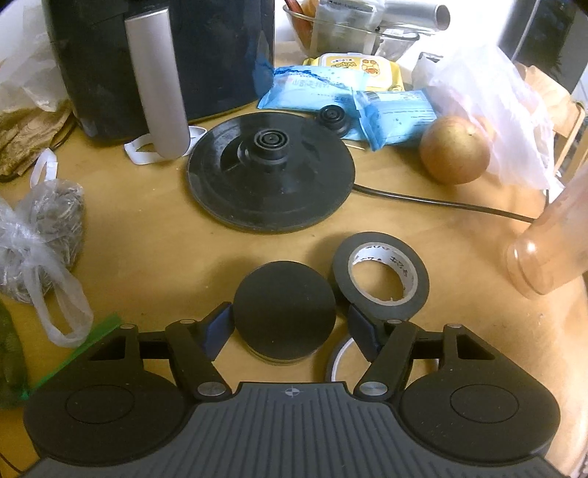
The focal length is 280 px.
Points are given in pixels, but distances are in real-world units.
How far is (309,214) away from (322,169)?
0.146ft

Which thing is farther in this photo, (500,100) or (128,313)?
(500,100)

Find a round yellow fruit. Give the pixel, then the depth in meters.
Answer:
(454, 151), 0.203 meters

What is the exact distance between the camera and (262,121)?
0.758 ft

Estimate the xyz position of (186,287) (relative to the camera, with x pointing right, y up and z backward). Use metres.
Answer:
(-0.071, -0.026, -0.173)

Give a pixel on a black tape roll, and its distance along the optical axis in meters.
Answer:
[382, 279], 0.184 meters

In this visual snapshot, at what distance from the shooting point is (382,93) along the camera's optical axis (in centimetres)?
24.2

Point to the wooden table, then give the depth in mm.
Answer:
(154, 250), 184 mm

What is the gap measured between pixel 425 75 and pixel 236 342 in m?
0.36

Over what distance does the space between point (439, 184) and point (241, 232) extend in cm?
19.1

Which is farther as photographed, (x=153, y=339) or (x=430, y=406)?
(x=153, y=339)

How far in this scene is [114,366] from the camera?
0.06 m

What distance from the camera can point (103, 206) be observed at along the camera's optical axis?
7.88 inches

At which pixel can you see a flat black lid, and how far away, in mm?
[285,309], 132 mm

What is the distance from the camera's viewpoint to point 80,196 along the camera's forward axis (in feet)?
0.65

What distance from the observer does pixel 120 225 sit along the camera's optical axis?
0.19 m

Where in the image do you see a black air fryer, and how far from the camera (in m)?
(165, 55), 0.136 m

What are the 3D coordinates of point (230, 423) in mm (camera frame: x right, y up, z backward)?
(-13, -38, -49)

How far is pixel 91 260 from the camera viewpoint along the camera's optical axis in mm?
175

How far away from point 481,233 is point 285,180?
0.19 meters

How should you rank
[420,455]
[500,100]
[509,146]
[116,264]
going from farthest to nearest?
[509,146] > [500,100] > [116,264] > [420,455]

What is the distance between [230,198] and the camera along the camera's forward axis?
19.2 cm

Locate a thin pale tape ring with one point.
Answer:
(338, 356)
